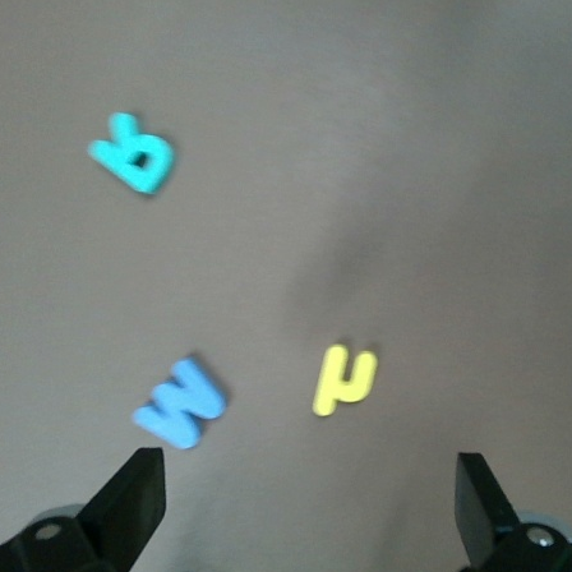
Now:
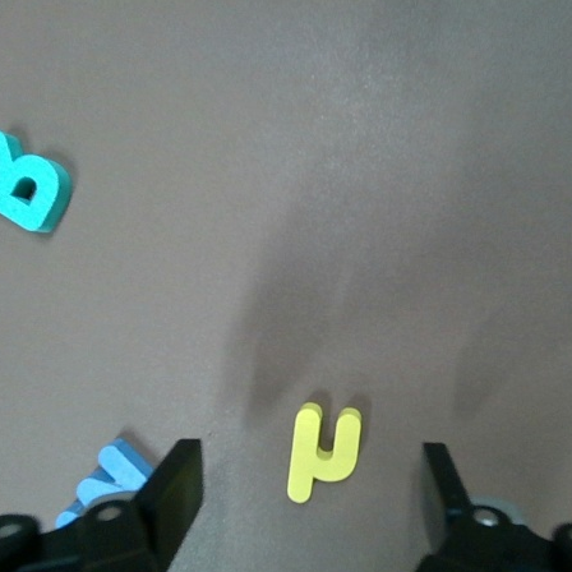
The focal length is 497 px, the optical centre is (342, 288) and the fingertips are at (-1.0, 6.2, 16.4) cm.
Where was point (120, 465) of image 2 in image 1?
[189, 377]
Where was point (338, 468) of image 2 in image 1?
[355, 392]
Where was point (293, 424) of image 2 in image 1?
[321, 359]
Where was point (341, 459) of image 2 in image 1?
[358, 386]
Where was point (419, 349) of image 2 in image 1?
[423, 313]
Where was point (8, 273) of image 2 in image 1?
[117, 222]
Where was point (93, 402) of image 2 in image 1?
[173, 327]
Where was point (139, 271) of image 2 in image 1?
[221, 232]
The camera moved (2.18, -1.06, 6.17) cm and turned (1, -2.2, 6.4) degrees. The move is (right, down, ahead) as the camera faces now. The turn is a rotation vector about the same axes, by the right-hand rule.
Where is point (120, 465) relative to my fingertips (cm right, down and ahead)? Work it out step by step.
In image 1: (189, 377)
Lens distortion: small
With the camera's turn undone = (189, 377) rotated by (-1, 2.2, -6.4) degrees = (220, 400)
Parallax in x = 220 - 120 = 100 px
Pixels from centre = 220 - 342 = -122 px
Depth = (focal length * move right - pixels from centre * move ahead) / parallax = (497 * 2.18 - (-122) * 6.17) / 100 = (1083.46 - (-752.74)) / 100 = 1836.2 / 100 = 18.4 cm
Right of the camera ≈ -8.3 cm
Down from the camera ≈ 6.6 cm
Offset = (right, down, depth) - fingertips = (-8.3, 6.6, 18.4) - (-1.0, 6.2, 16.4) = (-7.3, 0.4, 2.0) cm
If I closed now, would that point be between the fingertips? no
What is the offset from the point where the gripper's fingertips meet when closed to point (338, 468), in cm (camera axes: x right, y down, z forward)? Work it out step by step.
In image 1: (355, 392)
Lens distortion: small
With the camera's turn undone = (355, 392) rotated by (-1, 2.2, -6.4) degrees = (386, 398)
Parallax in y = 398 - 468 = -70 px
Pixels from centre = 398 - 288 = 110 px
Depth = (focal length * move down - pixels from centre * move ahead) / parallax = (497 * (-1.06) - 110 * 6.17) / (-70) = (-526.82 - 678.7) / (-70) = -1205.52 / (-70) = 17.2 cm
Right of the camera = (x - centre x) * depth / focal length = (338 - 342) * 17.2 / 497 = -0.1 cm
Down from the camera = (y - centre y) * depth / focal length = (468 - 288) * 17.2 / 497 = 6.2 cm
Offset = (right, down, depth) - fingertips = (-0.1, 6.2, 17.2) - (-1.0, 6.2, 16.4) = (0.9, 0.0, 0.8) cm
If I closed now, would that point be between the fingertips? maybe
